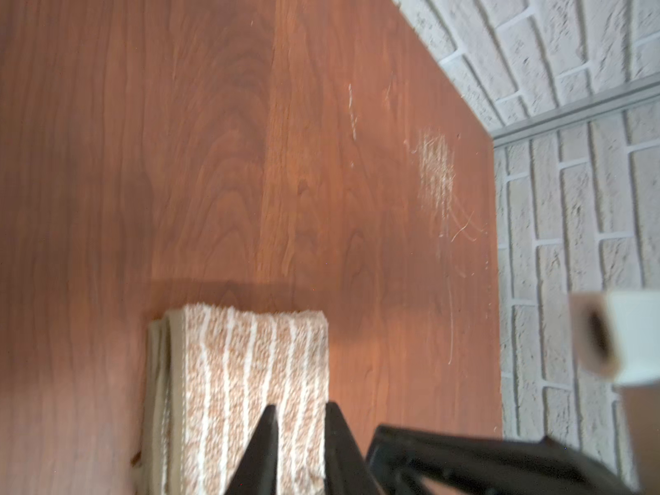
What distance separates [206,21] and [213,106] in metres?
0.052

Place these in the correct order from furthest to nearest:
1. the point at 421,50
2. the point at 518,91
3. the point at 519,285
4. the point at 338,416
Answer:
the point at 519,285, the point at 518,91, the point at 421,50, the point at 338,416

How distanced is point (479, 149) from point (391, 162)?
0.341 meters

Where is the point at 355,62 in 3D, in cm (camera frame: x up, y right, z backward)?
(17.8, 2.4, -29.0)

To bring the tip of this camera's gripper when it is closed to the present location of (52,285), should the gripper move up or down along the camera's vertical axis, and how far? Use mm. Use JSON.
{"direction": "up", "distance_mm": 36}

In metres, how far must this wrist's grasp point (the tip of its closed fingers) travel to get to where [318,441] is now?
0.130

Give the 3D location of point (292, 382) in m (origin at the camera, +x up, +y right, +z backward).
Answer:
(-0.085, -0.026, -0.183)

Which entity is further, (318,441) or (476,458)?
(318,441)

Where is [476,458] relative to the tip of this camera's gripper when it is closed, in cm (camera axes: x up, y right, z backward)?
(-3.5, 7.2, -3.2)

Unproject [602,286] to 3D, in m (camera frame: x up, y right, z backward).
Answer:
(-0.070, 0.517, -0.581)

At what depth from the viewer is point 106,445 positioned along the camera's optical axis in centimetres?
12.1

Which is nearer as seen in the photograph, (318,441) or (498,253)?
(318,441)

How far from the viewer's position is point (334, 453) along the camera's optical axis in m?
0.071

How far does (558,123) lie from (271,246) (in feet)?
2.336

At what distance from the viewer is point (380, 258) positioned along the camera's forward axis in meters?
0.297

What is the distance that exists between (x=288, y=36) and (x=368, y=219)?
164 millimetres

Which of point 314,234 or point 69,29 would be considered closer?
point 69,29

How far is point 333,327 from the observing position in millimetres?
237

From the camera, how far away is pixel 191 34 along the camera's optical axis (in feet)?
0.544

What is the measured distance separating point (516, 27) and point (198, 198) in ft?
1.768

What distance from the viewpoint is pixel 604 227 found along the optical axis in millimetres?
593

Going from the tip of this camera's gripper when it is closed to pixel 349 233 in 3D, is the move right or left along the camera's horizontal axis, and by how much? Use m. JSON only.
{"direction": "right", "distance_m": 0.025}

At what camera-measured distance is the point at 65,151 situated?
118 millimetres

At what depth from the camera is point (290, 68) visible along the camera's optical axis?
224 millimetres

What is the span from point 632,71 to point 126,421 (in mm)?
823

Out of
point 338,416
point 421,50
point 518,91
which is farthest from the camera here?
point 518,91

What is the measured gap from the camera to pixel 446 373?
0.392m
